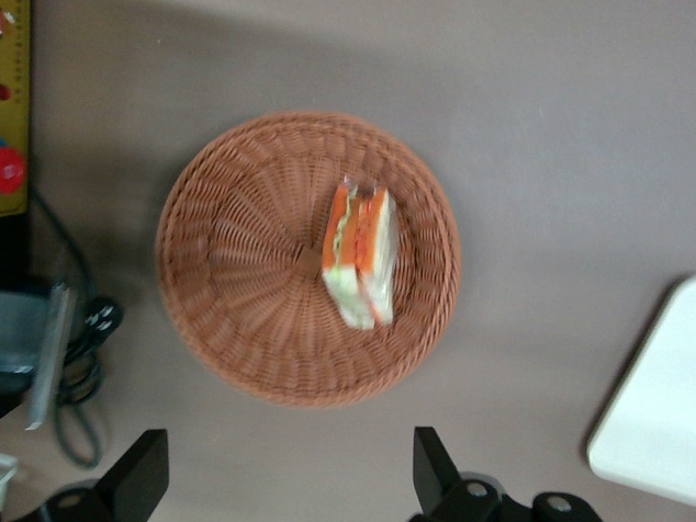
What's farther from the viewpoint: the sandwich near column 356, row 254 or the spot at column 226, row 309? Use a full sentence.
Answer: For the sandwich near column 356, row 254 versus the spot at column 226, row 309, the deeper object is the spot at column 226, row 309.
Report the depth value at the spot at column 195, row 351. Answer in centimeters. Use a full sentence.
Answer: The spot at column 195, row 351 has a depth from the camera of 43.4 cm.
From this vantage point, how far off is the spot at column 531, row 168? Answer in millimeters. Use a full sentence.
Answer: The depth of the spot at column 531, row 168 is 434 mm.
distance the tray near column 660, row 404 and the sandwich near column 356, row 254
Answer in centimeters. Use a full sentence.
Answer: In the real scene, the tray near column 660, row 404 and the sandwich near column 356, row 254 are separated by 42.7 cm, point to point.
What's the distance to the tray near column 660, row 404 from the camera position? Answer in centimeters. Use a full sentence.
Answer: The tray near column 660, row 404 sits 49.1 cm from the camera.
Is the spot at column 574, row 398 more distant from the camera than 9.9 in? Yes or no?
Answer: yes
